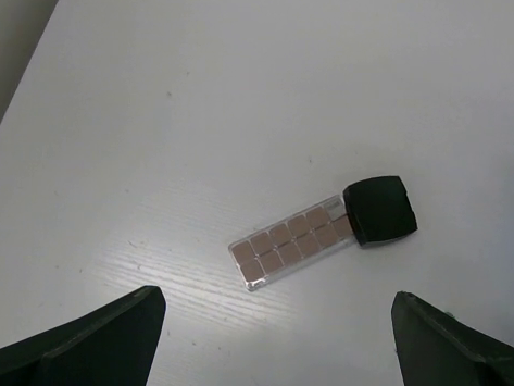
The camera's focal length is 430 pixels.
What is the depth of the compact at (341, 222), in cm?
43.9
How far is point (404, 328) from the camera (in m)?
0.136
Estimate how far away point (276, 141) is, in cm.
46.0
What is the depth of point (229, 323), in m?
0.421
